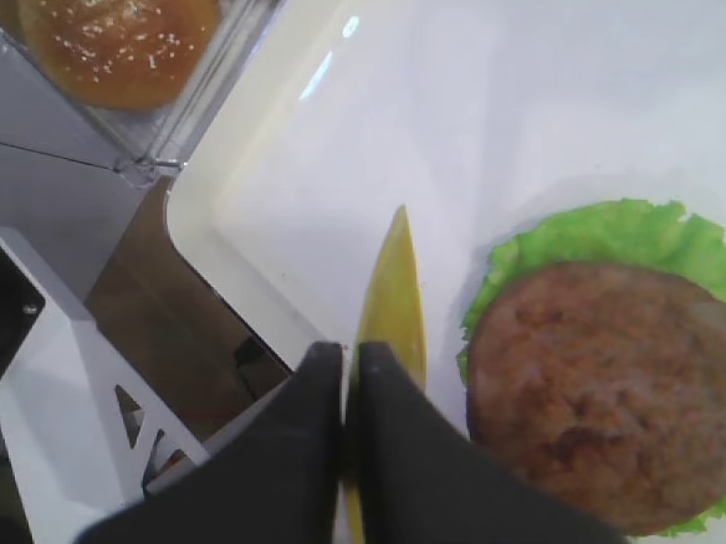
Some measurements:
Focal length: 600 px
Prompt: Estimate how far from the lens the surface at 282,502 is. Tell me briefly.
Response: From where the picture was taken, the surface at 282,502 is about 6 cm away.

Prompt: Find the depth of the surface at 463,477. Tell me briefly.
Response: The surface at 463,477 appears at a camera distance of 7 cm.

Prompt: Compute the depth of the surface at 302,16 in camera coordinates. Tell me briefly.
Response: From the lens, the surface at 302,16 is about 29 cm away.

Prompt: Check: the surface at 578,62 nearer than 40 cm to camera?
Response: yes

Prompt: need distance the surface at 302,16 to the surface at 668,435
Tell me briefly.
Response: The surface at 302,16 and the surface at 668,435 sit about 23 cm from each other.

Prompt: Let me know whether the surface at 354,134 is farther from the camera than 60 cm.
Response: no

